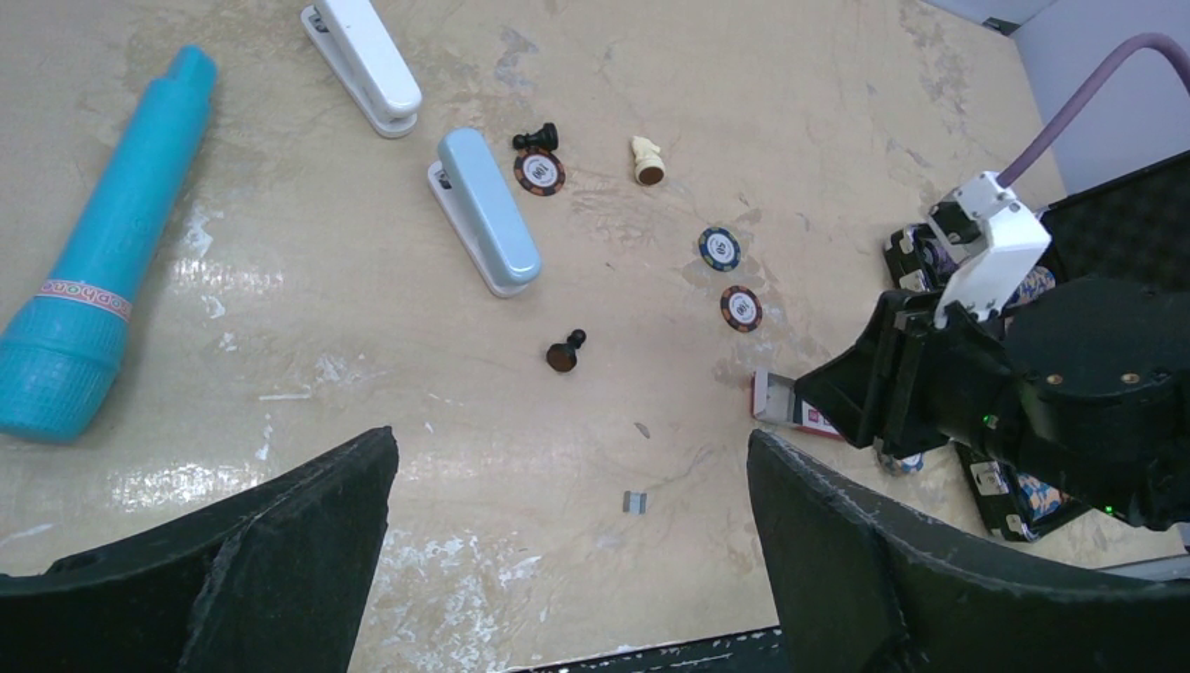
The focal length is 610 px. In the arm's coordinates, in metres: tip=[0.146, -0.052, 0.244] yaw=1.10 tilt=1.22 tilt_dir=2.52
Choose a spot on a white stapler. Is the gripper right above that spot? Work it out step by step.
White stapler: at (373, 76)
Going straight down, the gripper lands at: (428, 509)
Gap right in the image ≈ -0.066 m
Gap up in the image ≈ 0.256 m
Image right, in the arm's axes = (cos(yaw), sin(yaw)) = (cos(1.10), sin(1.10)) = (0.454, 0.891)
Image up, in the arm's axes = (-sin(yaw), cos(yaw)) = (-0.891, 0.454)
Move = gap right × image right + gap up × image up = -0.066 × (0.454, 0.891) + 0.256 × (-0.891, 0.454) = (-0.258, 0.057) m
New position = tip + move = (0.146, -0.052) + (-0.258, 0.057) = (-0.112, 0.005) m
Distance to move = √((-0.258)² + 0.057²) = 0.264 m
Lined up (within 0.02 m)? 0.264 ≥ 0.02, so no
